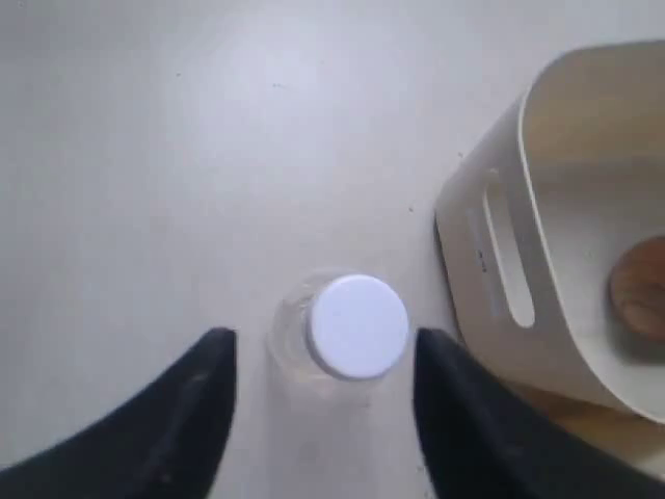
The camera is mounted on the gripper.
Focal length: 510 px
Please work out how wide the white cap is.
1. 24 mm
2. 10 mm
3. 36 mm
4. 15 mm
3

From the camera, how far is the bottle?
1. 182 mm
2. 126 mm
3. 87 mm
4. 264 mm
1

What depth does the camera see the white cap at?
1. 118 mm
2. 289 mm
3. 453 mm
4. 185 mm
4

